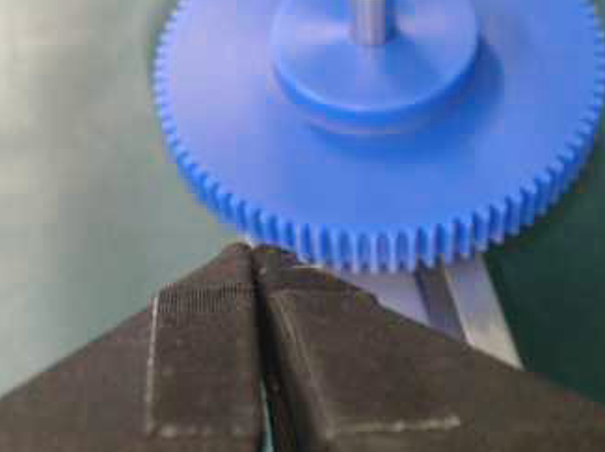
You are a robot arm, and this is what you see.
Looking at this photo, what's the depth of the wider gear seen at x=378, y=84 (mm)? Just the number.
Answer: 315
nearer the camera? the surface at x=118, y=80 or the surface at x=10, y=337
Answer: surface at x=10, y=337
i need the depth for the surface at x=509, y=270
Report lengths in mm. Just the number.
Answer: 352
How much distance separates the camera from the surface at x=363, y=77 (mm)? Just the number.
Answer: 317
